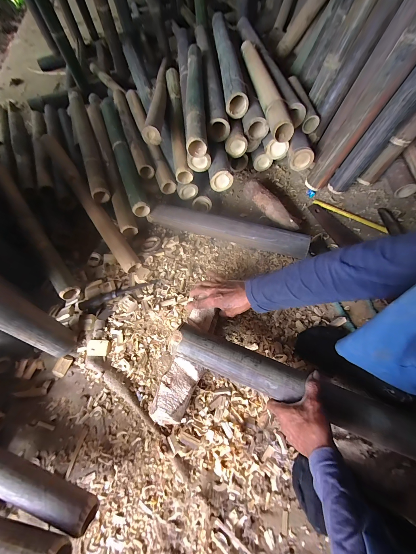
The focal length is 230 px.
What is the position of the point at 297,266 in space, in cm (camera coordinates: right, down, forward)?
(17.2, -2.0, 43.7)

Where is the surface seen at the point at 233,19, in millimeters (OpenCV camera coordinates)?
(164, -1678, 1483)

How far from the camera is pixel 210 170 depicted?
74.6 cm

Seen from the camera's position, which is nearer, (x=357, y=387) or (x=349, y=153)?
(x=357, y=387)

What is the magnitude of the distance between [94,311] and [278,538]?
649mm

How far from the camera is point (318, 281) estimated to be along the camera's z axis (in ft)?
1.359

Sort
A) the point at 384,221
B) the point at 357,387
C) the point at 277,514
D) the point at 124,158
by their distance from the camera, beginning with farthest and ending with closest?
the point at 124,158 > the point at 384,221 > the point at 357,387 > the point at 277,514

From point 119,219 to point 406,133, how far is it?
0.906 metres

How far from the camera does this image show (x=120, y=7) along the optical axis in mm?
1121

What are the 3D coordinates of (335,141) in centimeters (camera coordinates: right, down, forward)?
(39.9, -42.4, 70.9)

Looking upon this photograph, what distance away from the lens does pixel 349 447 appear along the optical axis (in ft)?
1.519

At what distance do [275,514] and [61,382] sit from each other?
1.819 feet

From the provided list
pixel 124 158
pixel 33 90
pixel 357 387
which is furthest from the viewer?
pixel 33 90

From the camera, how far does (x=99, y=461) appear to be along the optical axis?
0.497 m

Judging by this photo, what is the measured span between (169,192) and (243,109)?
352mm

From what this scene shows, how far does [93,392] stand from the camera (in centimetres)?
56.9

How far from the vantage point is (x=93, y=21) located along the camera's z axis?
1.493 meters

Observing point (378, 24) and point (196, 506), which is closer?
point (196, 506)

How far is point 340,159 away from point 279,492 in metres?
0.910

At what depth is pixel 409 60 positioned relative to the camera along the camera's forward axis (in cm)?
55.9

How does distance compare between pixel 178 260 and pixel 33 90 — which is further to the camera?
pixel 33 90

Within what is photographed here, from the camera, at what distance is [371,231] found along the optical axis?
2.326 ft

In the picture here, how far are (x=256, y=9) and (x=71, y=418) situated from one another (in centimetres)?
240.5
